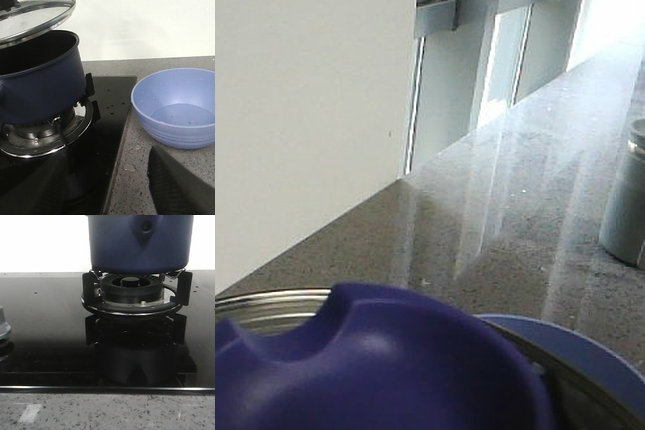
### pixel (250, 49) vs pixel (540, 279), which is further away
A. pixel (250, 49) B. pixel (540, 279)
B

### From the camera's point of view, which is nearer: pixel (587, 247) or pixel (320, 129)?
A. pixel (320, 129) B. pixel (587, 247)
A

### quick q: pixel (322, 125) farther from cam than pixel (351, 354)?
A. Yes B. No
A

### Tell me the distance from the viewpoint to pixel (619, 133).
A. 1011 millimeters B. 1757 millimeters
A

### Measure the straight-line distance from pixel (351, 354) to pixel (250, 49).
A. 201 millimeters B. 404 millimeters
B

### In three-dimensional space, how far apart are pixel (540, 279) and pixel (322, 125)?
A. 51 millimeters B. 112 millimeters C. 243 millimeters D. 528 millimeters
C

